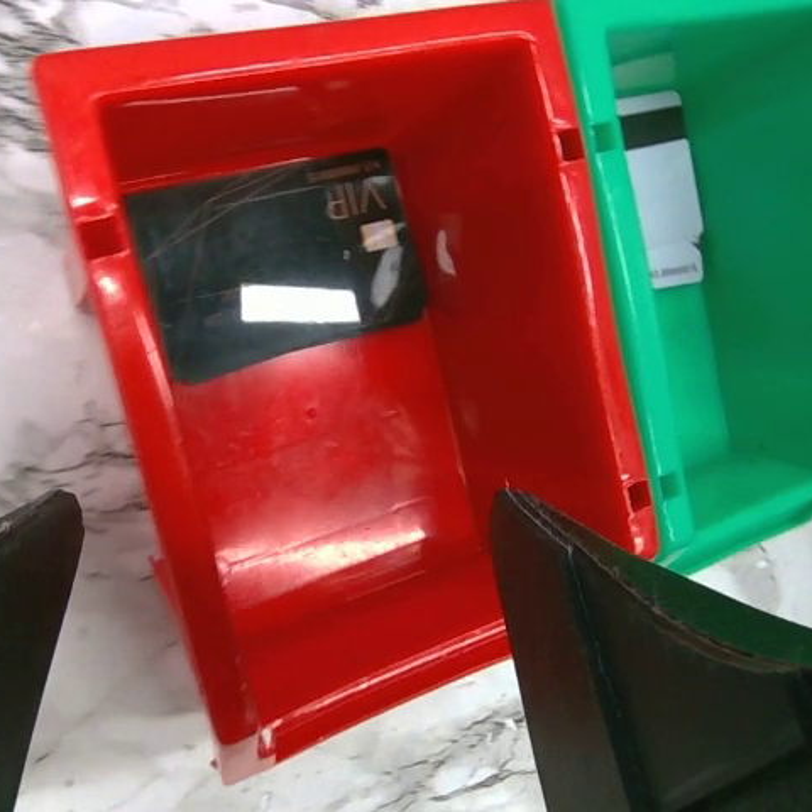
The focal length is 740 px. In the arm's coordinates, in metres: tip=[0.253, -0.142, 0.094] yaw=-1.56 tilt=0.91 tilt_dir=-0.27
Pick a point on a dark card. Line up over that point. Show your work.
Dark card: at (273, 246)
Going straight down, the gripper lands at: (210, 475)
Offset right in the image: about 0.016 m
Offset up in the image: about 0.068 m
Image right, in the arm's axes = (cos(yaw), sin(yaw)) = (cos(-1.56), sin(-1.56)) = (0.011, -1.000)
Image up, in the arm's axes = (-sin(yaw), cos(yaw)) = (1.000, 0.011)
Move = offset right * image right + offset up * image up = 0.016 * (0.011, -1.000) + 0.068 * (1.000, 0.011) = (0.068, -0.015) m
Goal = tip + move = (0.253, -0.142) + (0.068, -0.015) = (0.321, -0.157) m
Distance to move = sqrt(0.068^2 + (-0.015)^2) = 0.070 m
Lined up before the move (within 0.02 m)? 0.070 >= 0.02, so no
